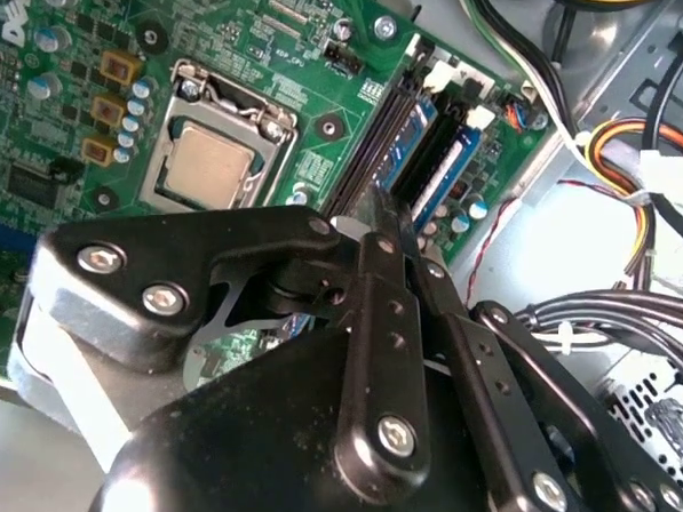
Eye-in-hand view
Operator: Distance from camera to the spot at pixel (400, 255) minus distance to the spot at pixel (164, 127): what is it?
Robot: -0.056 metres.
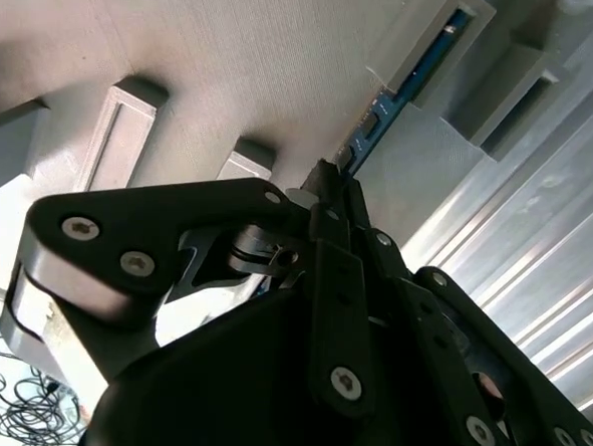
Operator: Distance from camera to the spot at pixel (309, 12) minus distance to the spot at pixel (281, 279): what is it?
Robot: 0.022 metres.
